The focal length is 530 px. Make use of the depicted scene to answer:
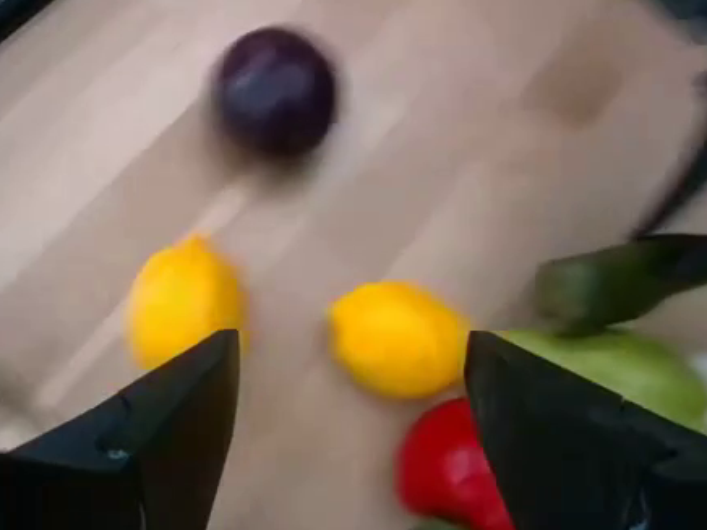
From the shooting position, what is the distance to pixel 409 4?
33.0cm

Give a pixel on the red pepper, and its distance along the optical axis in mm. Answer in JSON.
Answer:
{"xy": [451, 470], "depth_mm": 211}

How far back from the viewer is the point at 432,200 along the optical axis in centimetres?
30.0

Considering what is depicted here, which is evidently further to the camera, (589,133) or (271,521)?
(589,133)

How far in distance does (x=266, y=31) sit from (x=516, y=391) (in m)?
0.223

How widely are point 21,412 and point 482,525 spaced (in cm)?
20.4

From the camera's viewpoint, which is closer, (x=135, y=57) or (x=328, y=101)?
(x=328, y=101)

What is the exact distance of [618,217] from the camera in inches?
12.77

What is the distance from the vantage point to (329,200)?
0.937ft

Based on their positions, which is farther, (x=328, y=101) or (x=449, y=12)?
(x=449, y=12)

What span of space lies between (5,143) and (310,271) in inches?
6.72

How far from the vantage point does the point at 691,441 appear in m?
0.066

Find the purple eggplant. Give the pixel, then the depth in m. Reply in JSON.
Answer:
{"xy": [276, 88], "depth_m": 0.240}

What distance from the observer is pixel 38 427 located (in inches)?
8.88

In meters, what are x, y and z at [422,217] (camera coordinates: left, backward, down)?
(-0.037, -0.295, -0.026)

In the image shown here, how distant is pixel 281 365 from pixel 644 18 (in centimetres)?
33.4

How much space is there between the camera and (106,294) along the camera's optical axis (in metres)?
0.247

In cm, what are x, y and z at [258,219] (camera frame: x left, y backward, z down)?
(5.1, -27.4, -2.4)

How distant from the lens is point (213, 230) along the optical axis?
26.7cm
